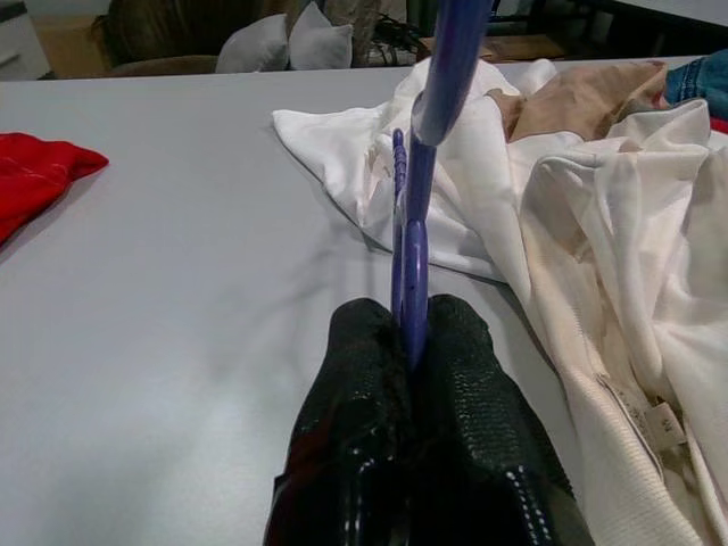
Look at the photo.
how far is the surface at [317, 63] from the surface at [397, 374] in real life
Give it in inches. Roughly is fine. approx. 49 in
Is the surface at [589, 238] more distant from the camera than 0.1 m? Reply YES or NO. YES
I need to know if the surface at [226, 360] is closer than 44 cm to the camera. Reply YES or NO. YES
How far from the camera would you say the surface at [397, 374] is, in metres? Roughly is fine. approx. 0.07 m
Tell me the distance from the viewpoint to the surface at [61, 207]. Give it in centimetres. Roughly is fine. approx. 33 cm
